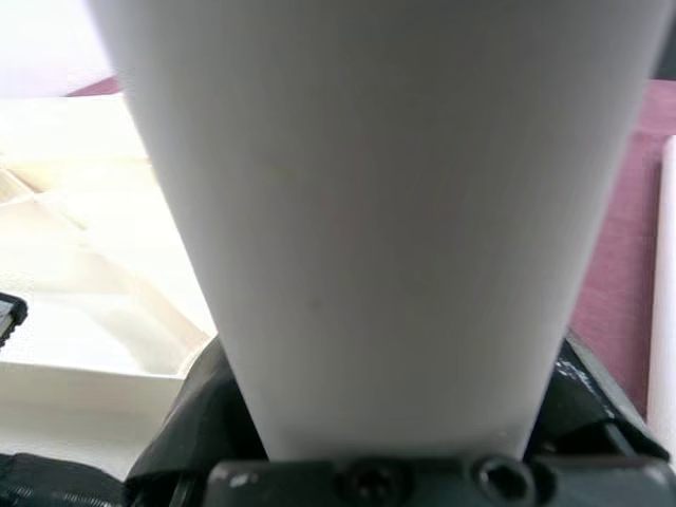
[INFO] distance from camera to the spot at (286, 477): 2 inches
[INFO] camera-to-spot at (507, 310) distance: 2 inches
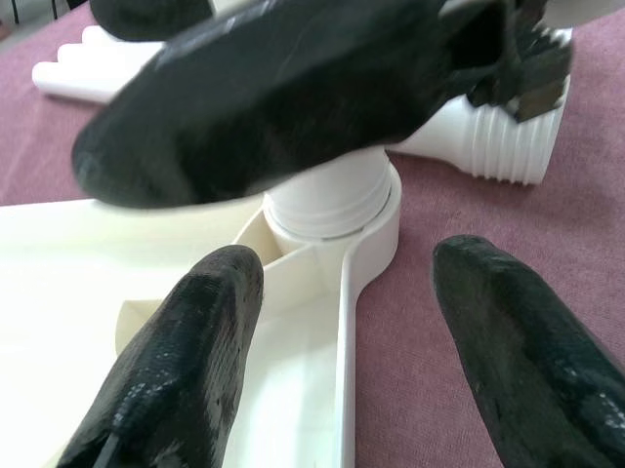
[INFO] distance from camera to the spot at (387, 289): 6 inches
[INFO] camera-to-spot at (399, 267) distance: 6 inches
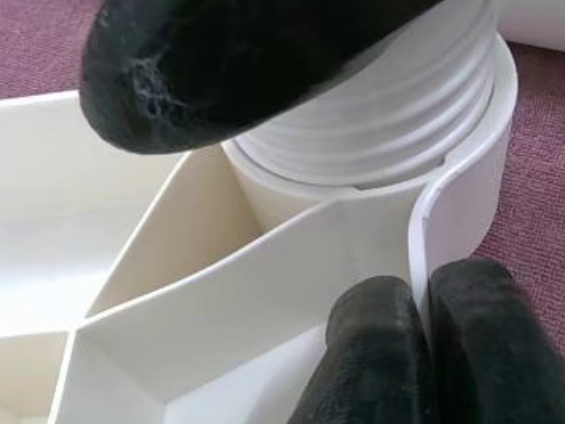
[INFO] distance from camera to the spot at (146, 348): 5 inches
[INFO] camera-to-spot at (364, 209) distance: 5 inches
